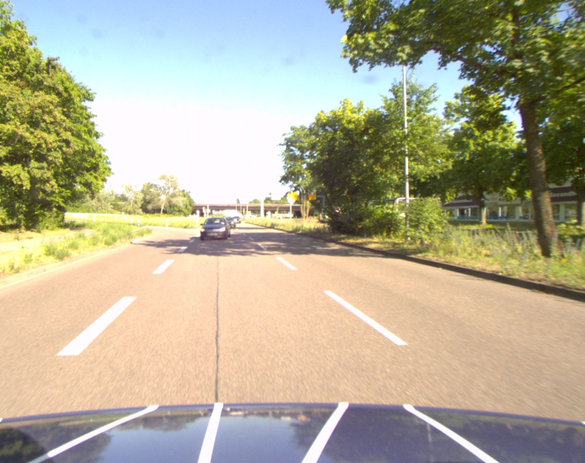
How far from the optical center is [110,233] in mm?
18748

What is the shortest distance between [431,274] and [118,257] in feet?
36.9

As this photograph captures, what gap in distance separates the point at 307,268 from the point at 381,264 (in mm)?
2443

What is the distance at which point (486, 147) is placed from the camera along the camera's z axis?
4058 centimetres

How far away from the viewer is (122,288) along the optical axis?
815 cm

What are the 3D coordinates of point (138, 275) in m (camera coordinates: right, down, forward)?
(-4.47, 1.27, 10.04)

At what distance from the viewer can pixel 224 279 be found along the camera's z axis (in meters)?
9.20

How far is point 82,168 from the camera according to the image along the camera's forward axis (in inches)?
904

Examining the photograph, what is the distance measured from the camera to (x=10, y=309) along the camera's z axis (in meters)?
6.10

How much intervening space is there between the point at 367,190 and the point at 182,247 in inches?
382

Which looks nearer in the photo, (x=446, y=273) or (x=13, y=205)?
(x=446, y=273)

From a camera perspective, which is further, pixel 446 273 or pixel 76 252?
pixel 76 252

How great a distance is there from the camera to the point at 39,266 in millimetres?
10004

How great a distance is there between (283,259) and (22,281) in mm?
8264

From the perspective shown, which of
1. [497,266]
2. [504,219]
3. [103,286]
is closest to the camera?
[103,286]

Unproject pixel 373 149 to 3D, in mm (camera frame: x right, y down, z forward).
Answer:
(3764, -4048, 19266)

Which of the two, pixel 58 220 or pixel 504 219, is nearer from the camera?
pixel 58 220

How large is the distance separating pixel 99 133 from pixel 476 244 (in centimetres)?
2392

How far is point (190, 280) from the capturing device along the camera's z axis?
9.28 meters

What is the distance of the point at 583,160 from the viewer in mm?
32403

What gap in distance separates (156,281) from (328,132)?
1364cm

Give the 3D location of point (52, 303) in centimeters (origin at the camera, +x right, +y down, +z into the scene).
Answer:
(-477, 145, 659)

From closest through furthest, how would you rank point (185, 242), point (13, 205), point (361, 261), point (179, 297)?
point (179, 297), point (361, 261), point (13, 205), point (185, 242)
